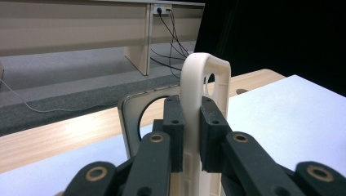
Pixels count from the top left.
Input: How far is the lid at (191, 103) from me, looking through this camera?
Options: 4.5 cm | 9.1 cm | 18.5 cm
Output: 9.1 cm
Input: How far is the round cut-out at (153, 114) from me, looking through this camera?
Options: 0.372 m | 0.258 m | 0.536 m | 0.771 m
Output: 0.372 m
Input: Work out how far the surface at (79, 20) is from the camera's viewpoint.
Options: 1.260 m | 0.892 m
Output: 1.260 m
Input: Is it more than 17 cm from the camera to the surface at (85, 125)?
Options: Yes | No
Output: Yes
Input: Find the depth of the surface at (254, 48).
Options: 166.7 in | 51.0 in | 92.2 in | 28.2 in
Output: 51.0 in
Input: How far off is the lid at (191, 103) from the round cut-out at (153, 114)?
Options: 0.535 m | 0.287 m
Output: 0.287 m
